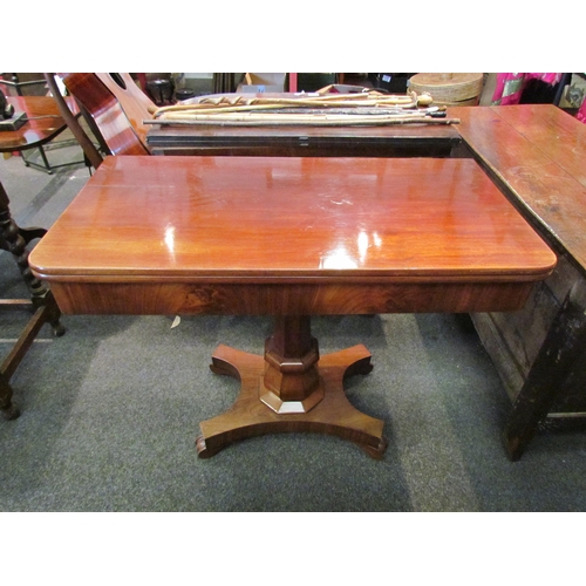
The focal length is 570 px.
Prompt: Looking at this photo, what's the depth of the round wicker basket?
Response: 7.0 feet

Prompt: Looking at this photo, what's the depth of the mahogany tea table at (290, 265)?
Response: 3.1 feet

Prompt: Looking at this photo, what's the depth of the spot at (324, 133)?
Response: 4.7 feet

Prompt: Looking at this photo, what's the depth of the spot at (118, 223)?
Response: 3.3 feet

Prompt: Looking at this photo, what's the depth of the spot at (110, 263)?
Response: 3.1 feet

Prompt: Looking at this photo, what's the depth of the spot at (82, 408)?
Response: 4.8 feet

